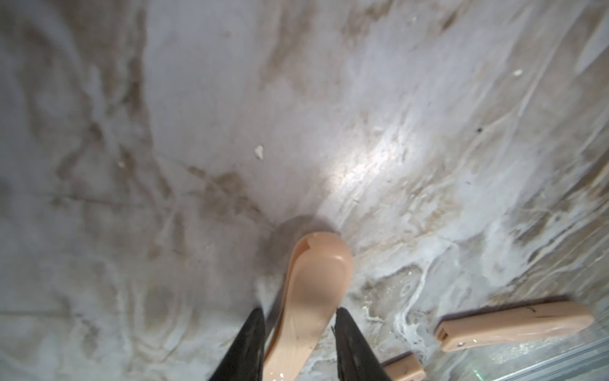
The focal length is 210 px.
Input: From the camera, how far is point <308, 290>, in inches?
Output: 3.1 in
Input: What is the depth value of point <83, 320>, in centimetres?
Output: 8.0 cm
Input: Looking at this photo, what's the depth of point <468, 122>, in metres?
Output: 0.065 m
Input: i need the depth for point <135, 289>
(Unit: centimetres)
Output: 7.7 cm
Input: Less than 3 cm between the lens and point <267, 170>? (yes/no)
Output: no
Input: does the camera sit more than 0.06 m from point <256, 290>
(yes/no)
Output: yes
